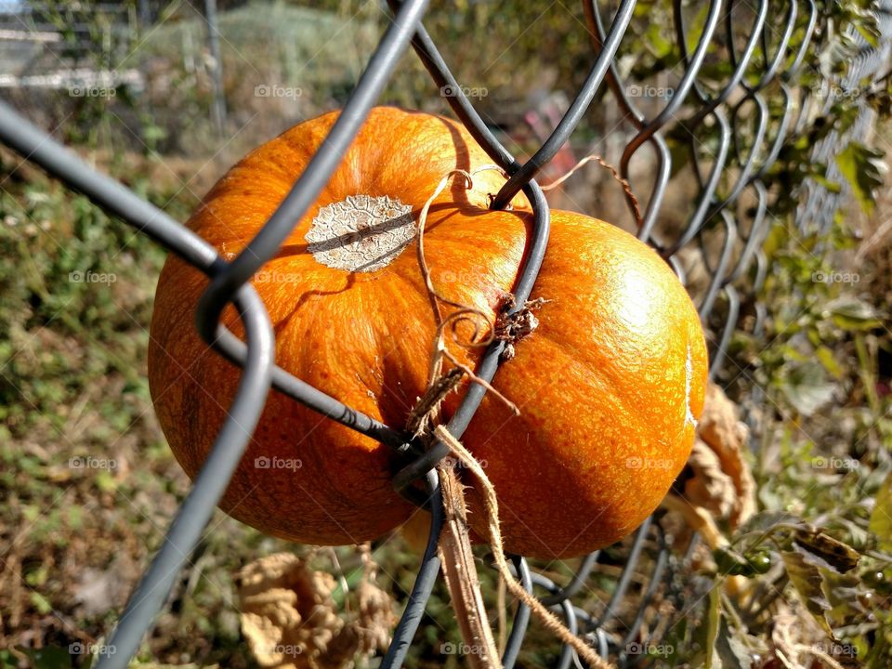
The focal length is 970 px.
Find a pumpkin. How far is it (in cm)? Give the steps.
Pixel: (386, 335)
Opposite edges: (163, 275), (697, 414)
Size in pixels = √((697 - 163)² + (414 - 275)²) = 552 px
Actual size ≈ 11.1 cm
Distance = focal length × actual size / size in pixels = 970 × 11.1 / 552 = 19.5 cm
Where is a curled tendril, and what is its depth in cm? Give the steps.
Pixel: (460, 308)
Opposite edges: (445, 176), (471, 380)
Size in pixels = √((471 - 445)² + (380 - 176)²) = 206 px
Actual size ≈ 3.8 cm
Distance = focal length × actual size / size in pixels = 970 × 3.8 / 206 = 17.9 cm
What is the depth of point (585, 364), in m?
0.187
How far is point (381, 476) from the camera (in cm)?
19.0
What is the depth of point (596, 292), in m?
0.189
